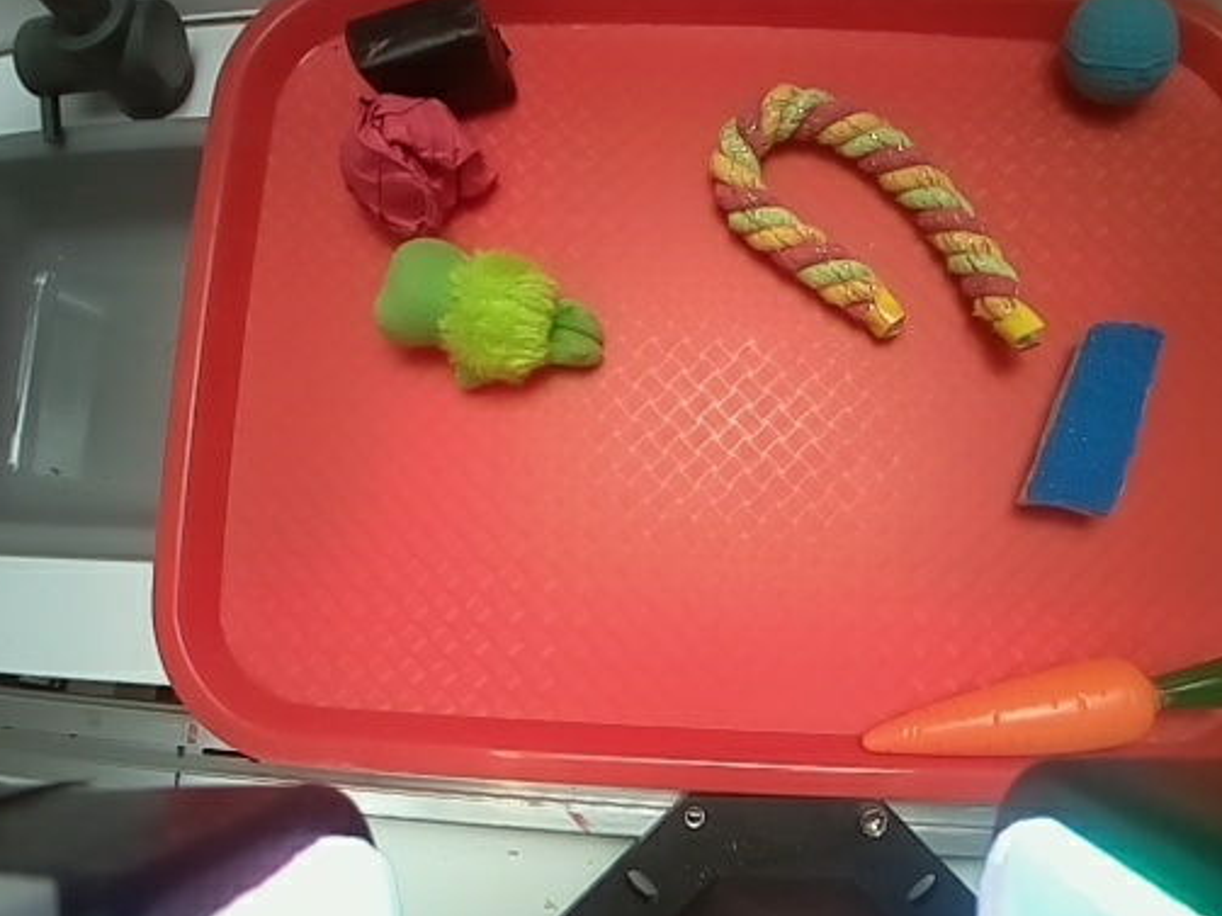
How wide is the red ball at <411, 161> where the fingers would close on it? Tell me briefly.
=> Something like 0.046 meters.
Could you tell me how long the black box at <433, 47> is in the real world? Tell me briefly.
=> close to 0.049 meters
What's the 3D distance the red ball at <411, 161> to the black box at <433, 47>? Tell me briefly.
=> They're about 0.040 meters apart.
